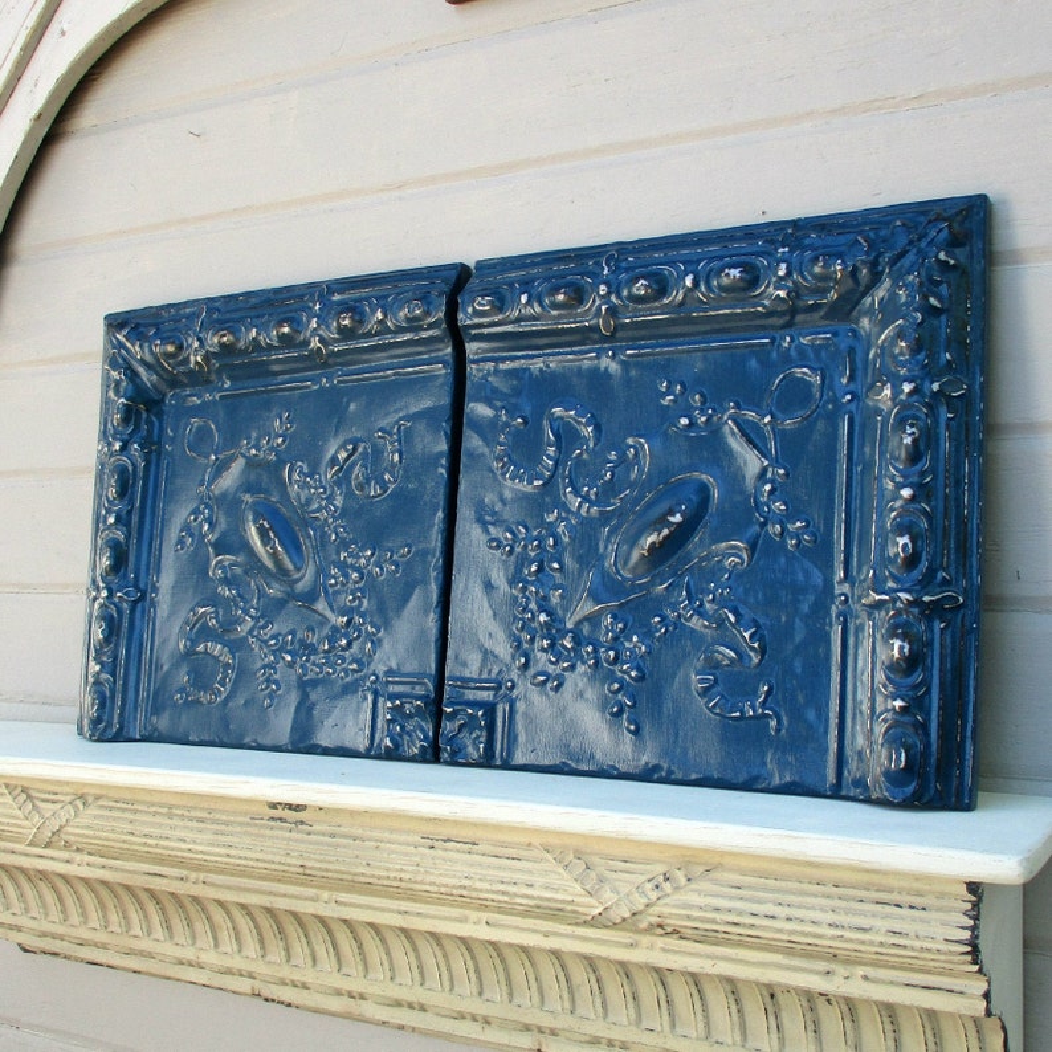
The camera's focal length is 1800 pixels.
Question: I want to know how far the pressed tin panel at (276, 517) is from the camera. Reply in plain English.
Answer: It's 1.67 meters away.

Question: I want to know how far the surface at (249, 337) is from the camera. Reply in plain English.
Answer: It's 1.69 meters away.

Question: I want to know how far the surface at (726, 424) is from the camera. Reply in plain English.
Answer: It's 1.48 meters away.

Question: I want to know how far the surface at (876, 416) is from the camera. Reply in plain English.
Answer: It's 1.41 meters away.

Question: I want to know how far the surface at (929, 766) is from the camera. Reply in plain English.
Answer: It's 1.34 meters away.

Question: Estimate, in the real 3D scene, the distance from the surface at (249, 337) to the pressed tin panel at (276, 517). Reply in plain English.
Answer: The distance is about 0.17 meters.

